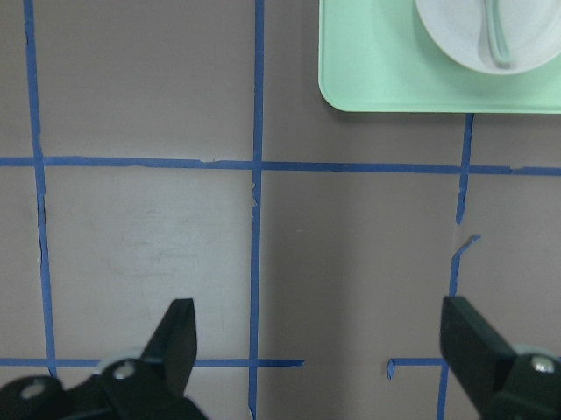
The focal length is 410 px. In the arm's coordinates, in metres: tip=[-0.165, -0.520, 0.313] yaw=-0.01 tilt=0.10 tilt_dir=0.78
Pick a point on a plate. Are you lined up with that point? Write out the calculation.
Plate: pixel (454, 24)
Going straight down, the gripper lands at: (284, 206)
Error right in the picture ~ 0.183 m
Error up in the picture ~ 0.193 m
Picture right, in the arm's axes = (cos(yaw), sin(yaw)) = (cos(-0.01), sin(-0.01)) = (1.000, -0.010)
Picture up, in the arm's axes = (-sin(yaw), cos(yaw)) = (0.010, 1.000)
Move = error right * picture right + error up * picture up = 0.183 * (1.000, -0.010) + 0.193 * (0.010, 1.000) = (0.185, 0.191) m
Target = tip + move = (-0.165, -0.520) + (0.185, 0.191) = (0.020, -0.329) m
Length of the move = sqrt(0.185**2 + 0.191**2) = 0.266 m
Lined up (within 0.02 m)? 0.266 >= 0.02, so no
